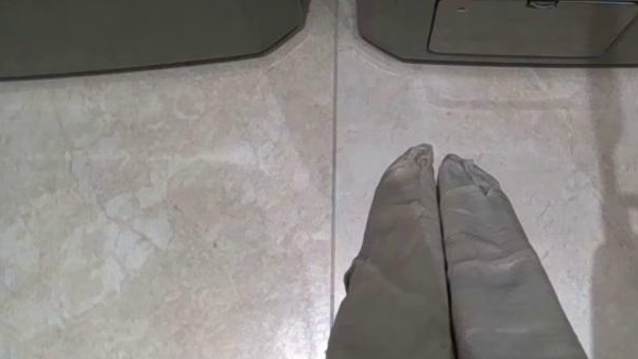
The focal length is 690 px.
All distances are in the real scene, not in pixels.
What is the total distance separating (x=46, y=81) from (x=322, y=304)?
34.5 centimetres

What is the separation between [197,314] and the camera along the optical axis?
651 mm

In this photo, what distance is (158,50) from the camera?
2.136 feet

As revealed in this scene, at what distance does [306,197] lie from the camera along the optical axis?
2.191 ft

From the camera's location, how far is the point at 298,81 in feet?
2.272

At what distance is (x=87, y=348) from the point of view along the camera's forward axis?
0.652m

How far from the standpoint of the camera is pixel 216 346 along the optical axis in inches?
25.35

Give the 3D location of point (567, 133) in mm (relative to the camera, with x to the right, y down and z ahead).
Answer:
(240, -45, 662)

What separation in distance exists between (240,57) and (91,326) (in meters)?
0.291

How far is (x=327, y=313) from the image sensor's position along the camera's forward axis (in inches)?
25.63

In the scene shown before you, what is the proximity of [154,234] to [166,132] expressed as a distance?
0.326ft

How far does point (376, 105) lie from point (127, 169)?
9.67 inches

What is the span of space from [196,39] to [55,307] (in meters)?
0.279

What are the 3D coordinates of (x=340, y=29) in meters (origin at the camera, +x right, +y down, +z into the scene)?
(0.023, -0.148, 0.700)

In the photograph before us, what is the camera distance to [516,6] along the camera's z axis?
1.807ft

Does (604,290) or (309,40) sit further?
(309,40)

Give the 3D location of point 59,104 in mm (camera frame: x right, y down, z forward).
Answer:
(-248, -72, 702)

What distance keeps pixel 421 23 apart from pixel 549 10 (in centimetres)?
10.6

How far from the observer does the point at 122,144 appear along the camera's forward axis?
69.1 centimetres
